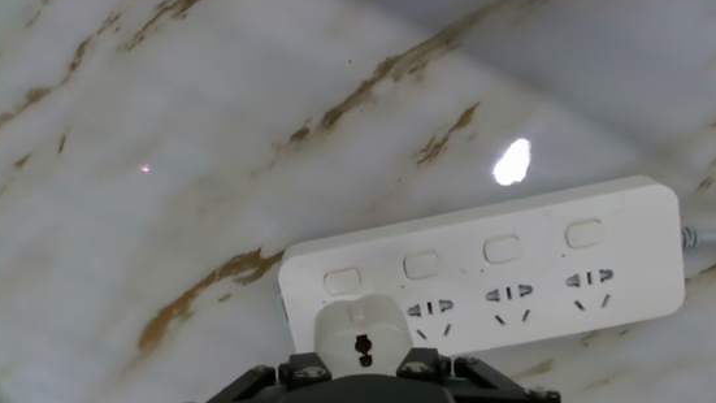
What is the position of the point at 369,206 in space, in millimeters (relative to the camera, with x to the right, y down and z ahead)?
(7, 3, 326)

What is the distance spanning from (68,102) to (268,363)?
0.595 ft

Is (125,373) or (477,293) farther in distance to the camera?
(125,373)

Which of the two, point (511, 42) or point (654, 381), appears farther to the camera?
point (654, 381)

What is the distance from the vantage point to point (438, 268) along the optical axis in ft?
1.003

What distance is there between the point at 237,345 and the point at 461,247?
14.5 cm

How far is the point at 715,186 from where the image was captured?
32.3 centimetres

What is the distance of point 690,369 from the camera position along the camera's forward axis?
13.77 inches

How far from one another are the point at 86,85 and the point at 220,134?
72 mm

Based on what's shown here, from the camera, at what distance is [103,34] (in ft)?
0.998

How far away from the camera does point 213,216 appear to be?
32.8 centimetres

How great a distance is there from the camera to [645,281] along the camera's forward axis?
0.306 m

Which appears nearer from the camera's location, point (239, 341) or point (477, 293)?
point (477, 293)

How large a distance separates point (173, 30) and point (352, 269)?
153 mm

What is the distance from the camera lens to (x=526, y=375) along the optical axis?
1.150 feet

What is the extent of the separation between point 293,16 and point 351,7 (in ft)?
0.099

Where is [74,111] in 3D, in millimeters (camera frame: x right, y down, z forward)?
(-149, -47, 314)

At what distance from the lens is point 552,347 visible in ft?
1.136

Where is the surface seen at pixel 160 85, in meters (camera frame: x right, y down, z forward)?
(-0.103, -0.061, 0.311)

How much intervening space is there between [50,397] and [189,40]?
8.95 inches

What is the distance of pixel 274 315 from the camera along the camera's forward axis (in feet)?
1.121
